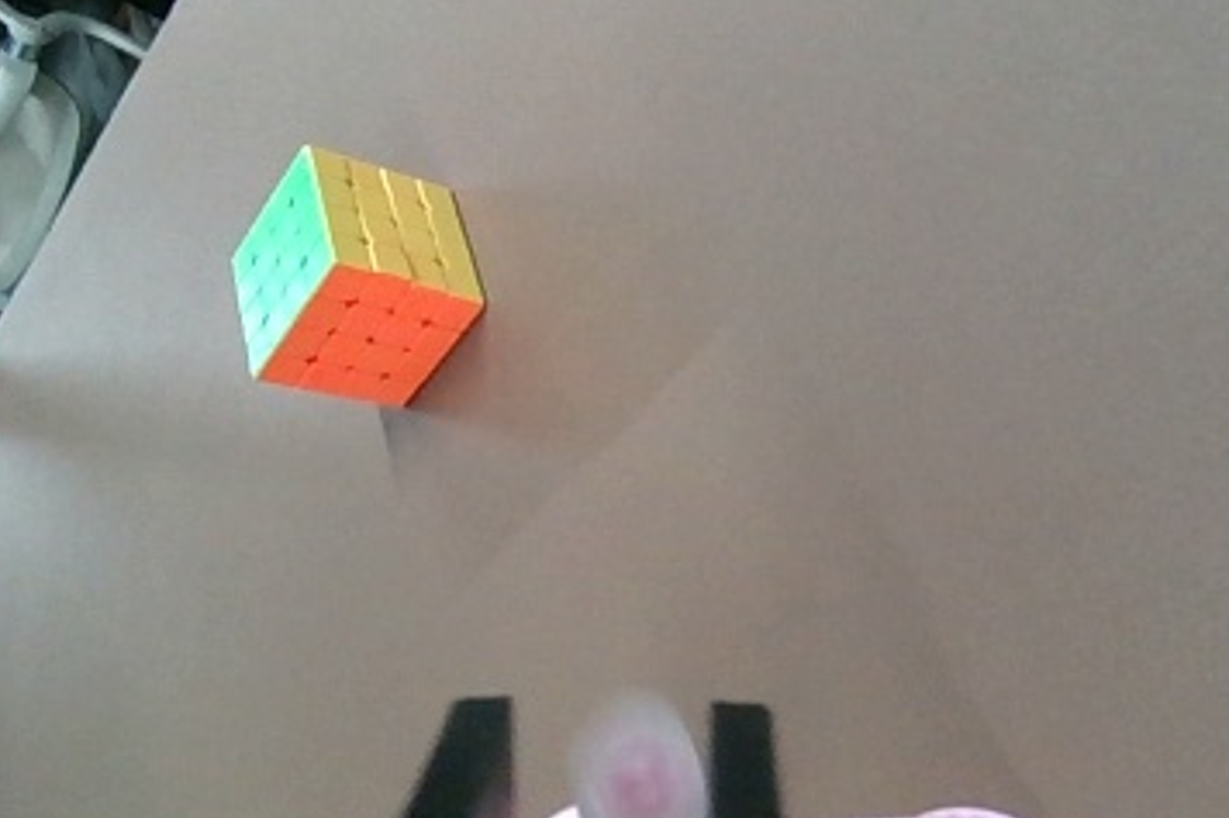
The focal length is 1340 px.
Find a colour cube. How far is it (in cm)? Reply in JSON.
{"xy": [357, 288], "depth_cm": 44.2}
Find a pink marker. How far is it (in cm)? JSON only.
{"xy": [643, 781], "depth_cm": 15.8}
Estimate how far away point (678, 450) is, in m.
0.379
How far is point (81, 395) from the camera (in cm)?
77.0
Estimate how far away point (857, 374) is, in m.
0.336
